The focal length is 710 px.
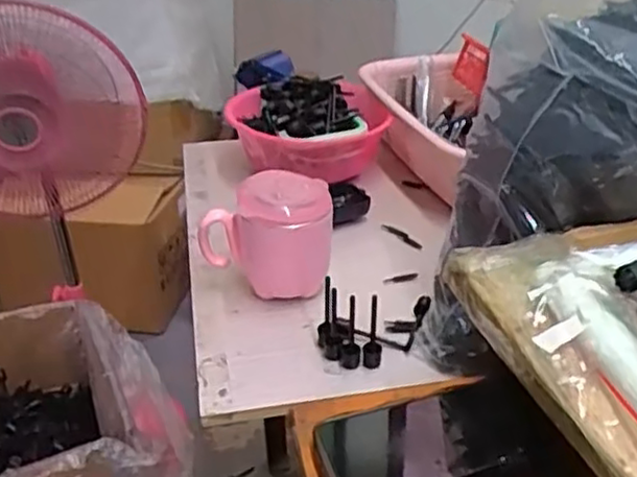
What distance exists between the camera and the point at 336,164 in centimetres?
76.9

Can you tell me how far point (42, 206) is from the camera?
1054 mm

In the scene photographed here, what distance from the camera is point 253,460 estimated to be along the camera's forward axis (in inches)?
53.38

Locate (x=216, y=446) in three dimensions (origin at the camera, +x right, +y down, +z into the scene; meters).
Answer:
(-0.197, 0.404, 1.391)

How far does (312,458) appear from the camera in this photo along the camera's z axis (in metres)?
0.474

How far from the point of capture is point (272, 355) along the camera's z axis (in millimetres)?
561

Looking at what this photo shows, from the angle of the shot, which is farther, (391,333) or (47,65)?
(47,65)

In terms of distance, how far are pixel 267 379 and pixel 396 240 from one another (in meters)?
0.229

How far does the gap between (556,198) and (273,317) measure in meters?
0.257

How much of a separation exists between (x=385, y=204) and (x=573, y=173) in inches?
12.63

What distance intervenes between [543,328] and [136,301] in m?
1.445

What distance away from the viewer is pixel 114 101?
1.024 m

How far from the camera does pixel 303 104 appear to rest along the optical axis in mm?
780

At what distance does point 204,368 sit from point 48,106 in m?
0.638

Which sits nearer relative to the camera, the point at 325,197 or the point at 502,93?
the point at 502,93

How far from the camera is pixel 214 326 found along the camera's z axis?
0.603m

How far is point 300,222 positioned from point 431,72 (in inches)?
16.32

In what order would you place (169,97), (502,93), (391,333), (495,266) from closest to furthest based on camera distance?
(495,266) → (502,93) → (391,333) → (169,97)

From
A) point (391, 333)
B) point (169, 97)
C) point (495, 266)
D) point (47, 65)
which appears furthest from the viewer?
point (169, 97)

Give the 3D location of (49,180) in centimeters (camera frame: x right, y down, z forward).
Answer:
(-38.6, -8.4, 102.6)

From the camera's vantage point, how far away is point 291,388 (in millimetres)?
529

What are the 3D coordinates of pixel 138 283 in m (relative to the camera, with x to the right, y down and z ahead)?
(-0.421, 0.105, 1.672)

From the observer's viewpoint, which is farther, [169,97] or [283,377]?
[169,97]
